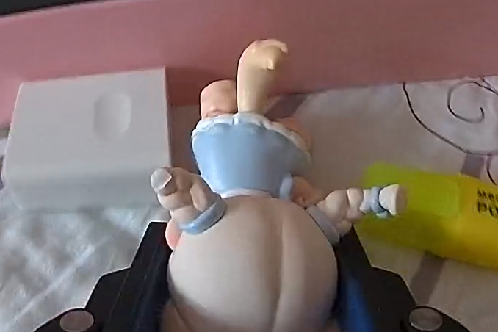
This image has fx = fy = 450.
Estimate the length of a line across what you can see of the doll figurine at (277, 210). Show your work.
True size ≈ 5.2 cm
Edge pixels: (171, 216), (405, 203)
Apparent size = √((405 - 171)² + (216 - 203)²) = 234 px
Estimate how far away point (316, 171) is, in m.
0.142
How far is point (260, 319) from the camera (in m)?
0.086
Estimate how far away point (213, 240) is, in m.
0.091
